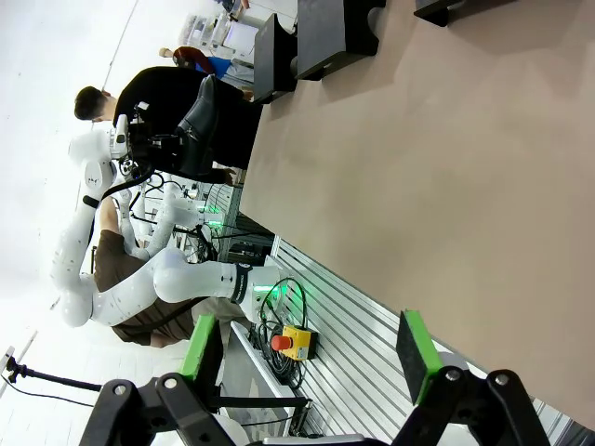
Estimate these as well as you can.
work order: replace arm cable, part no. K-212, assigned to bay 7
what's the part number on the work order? the part number is K-212.
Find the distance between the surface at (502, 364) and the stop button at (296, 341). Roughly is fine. 59 centimetres
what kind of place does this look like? it looks like a robotics lab or workshop with white walls.
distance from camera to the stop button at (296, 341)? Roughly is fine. 79 centimetres
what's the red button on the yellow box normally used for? it's normally used to stop a machine quickly in an emergency.
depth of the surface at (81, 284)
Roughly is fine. 86 centimetres
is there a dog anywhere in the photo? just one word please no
